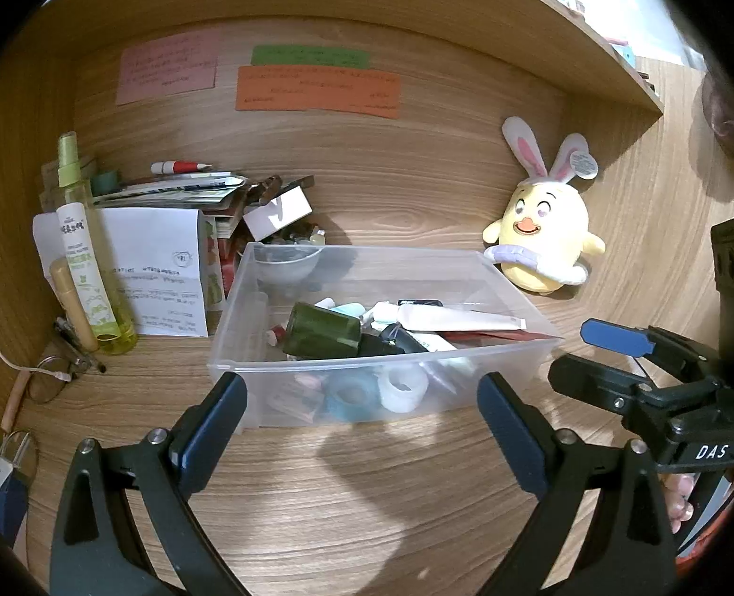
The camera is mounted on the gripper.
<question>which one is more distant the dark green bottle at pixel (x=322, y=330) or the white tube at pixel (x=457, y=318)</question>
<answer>The white tube.</answer>
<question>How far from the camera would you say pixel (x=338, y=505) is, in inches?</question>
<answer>6.0 in.</answer>
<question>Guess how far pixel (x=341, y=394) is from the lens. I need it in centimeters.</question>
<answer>17.2 cm.</answer>
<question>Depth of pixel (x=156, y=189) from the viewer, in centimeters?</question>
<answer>21.8 cm.</answer>
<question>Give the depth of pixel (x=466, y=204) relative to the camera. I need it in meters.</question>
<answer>0.439 m.</answer>
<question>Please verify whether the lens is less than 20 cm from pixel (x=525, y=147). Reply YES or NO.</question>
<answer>NO.</answer>
